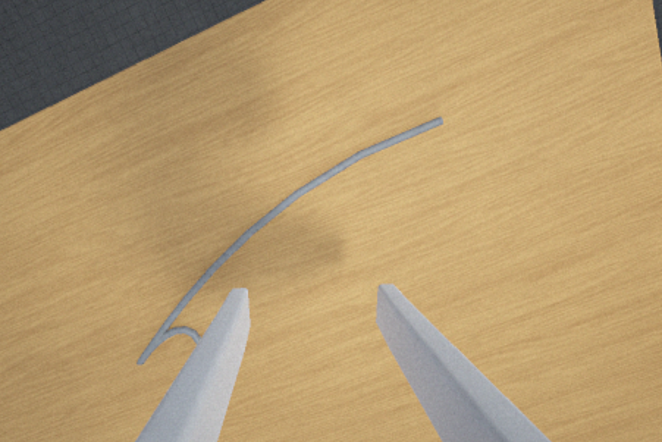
**Question:** wrist view, fingers at the point at column 6, row 370, up or down? Use a full sentence.
**Answer:** In the camera picture, the jaws need to travel toward the point at column 6, row 370 by going down.

**Question:** move needed by the fingertips to reach the point at column 514, row 134, gripper frame
Round it. Use a full sentence.
**Answer:** The hand-frame displacement from the fingertips to the point at column 514, row 134 is 0.15 meters to the right, 0.09 meters up and 0.09 meters forward.

**Question:** What lateral correction lines the TCP up with the point at column 43, row 297? Round it. Use a full sentence.
**Answer:** Measured left/right from the fingertips, the point at column 43, row 297 sits 0.22 meters to the left.

**Question:** What distance is the point at column 6, row 370 from the camera at? Round it. Use a full sentence.
**Answer:** From the lens, the point at column 6, row 370 is about 0.26 meters away.

**Question:** At what distance from the camera does the point at column 43, row 297 appear? Round it. Use a full sentence.
**Answer:** The range from the camera to the point at column 43, row 297 is 0.25 meters.

**Question:** The gripper must shift which way to line up with the point at column 6, row 370, left or right? Use a full sentence.
**Answer:** Measured against the claw, the point at column 6, row 370 lies left.

